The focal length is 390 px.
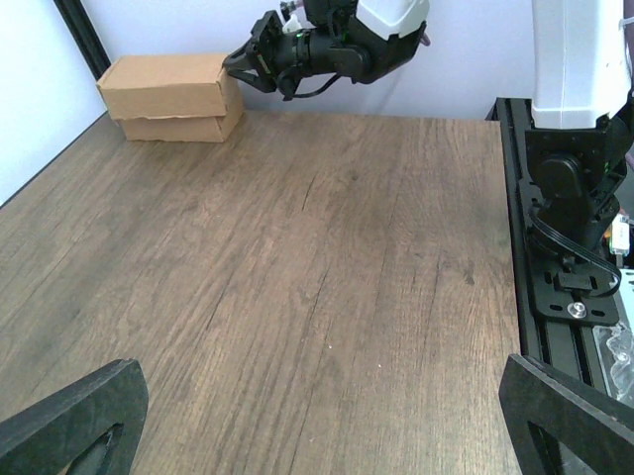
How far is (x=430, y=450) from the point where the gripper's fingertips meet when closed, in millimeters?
259

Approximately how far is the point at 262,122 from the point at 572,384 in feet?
2.108

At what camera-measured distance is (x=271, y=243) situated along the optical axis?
0.467 m

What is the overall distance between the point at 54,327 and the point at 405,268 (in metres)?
0.386

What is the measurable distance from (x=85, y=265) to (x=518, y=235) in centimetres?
51.7

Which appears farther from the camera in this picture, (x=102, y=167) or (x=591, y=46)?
(x=102, y=167)

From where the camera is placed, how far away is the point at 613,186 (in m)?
0.352

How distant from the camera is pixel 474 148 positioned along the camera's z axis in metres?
0.551

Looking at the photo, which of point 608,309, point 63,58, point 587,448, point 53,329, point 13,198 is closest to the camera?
point 587,448

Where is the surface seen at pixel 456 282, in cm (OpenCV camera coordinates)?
(14.1, 4.3, 40.4)

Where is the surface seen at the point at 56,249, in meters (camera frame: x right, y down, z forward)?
(-0.343, 0.012, 0.499)

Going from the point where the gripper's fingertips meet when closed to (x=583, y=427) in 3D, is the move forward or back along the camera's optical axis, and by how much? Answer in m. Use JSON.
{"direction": "back", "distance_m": 0.029}

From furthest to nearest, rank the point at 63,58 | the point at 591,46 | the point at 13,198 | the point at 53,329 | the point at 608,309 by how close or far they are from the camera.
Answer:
the point at 63,58 > the point at 13,198 > the point at 53,329 > the point at 608,309 > the point at 591,46

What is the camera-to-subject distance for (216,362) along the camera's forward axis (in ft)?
1.215

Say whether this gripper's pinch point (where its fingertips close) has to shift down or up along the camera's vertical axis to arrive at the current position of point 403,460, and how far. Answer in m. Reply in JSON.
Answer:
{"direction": "down", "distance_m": 0.136}

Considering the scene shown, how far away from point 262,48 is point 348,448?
17.90 inches

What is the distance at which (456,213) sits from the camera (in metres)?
0.470

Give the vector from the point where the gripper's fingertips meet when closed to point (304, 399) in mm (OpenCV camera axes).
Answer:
(-15, 104, 243)

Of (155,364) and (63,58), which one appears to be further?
(63,58)

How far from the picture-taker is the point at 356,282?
417mm

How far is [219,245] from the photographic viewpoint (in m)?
0.473

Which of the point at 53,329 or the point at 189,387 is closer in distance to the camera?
the point at 189,387

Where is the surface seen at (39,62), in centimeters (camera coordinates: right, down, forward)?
(-47.0, -29.7, 64.0)

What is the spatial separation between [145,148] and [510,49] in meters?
0.596

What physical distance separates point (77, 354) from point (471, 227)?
17.63 inches

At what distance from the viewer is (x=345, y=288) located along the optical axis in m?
0.414

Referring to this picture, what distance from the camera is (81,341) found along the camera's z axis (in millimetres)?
400
